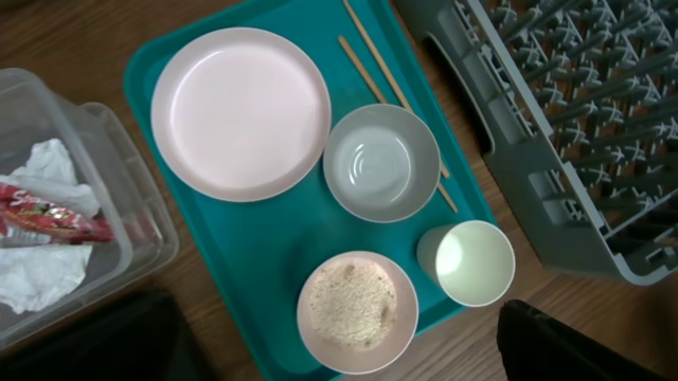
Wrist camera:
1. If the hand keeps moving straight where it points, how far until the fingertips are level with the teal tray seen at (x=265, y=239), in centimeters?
24.5 cm
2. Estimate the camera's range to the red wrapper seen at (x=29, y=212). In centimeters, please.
30.6 cm
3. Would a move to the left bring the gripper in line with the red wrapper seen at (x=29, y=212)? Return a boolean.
true
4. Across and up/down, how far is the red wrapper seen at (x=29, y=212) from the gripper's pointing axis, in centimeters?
left: 27.9 cm and down: 7.9 cm
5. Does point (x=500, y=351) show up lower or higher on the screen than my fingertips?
lower
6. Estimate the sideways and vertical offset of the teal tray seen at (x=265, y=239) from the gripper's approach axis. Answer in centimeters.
left: 8.2 cm and down: 14.2 cm
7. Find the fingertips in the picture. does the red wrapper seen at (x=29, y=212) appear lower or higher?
higher
